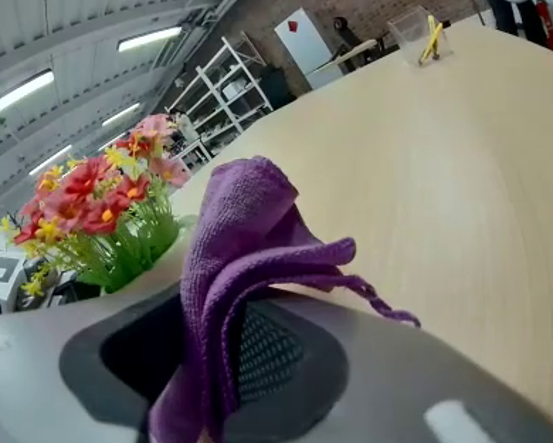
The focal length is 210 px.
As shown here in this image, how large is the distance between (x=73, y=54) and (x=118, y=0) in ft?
3.407

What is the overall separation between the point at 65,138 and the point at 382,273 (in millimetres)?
5679

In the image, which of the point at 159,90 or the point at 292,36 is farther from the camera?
the point at 159,90

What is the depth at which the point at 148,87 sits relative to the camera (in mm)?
3928

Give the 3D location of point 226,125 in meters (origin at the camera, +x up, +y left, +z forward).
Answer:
(2.151, 1.060, 4.433)

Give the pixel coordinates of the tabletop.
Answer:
(468, 173)

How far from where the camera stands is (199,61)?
3.846 m

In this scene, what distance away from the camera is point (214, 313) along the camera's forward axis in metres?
0.093

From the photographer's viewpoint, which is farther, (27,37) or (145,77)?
(145,77)

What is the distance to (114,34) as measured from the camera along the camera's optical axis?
1648 millimetres

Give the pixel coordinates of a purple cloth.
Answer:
(234, 273)

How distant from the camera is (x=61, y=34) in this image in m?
0.983

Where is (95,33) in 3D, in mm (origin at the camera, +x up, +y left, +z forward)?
(2224, 2013, 1311)

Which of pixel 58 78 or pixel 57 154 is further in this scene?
pixel 57 154

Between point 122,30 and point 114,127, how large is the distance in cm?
284.5

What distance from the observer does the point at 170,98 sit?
440.1cm

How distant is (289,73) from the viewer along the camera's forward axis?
3.420 meters

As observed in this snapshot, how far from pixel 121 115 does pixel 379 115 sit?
18.380 feet

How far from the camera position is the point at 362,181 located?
0.264 m
